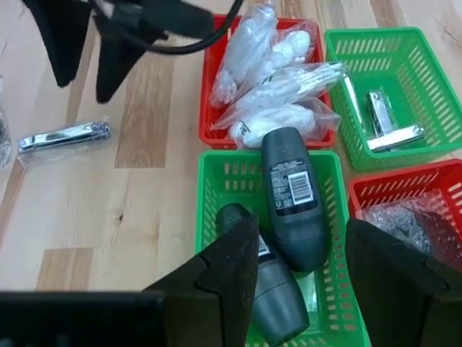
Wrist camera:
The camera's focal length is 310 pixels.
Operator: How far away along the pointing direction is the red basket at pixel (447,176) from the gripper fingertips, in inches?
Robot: 6.5 inches in the pointing direction.
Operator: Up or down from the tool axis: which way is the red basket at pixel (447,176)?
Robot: It's down in the gripper's frame.
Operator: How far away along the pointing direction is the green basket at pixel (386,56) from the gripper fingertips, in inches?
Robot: 11.5 inches in the pointing direction.
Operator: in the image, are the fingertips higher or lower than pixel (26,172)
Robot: The fingertips are lower in the image.
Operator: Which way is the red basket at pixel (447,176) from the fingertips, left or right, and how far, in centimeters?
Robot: 14.7 centimeters to the right, approximately.
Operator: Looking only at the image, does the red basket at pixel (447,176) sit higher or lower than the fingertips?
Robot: In the image, the red basket at pixel (447,176) appears higher than the fingertips.
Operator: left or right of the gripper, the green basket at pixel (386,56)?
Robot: Easy: right.
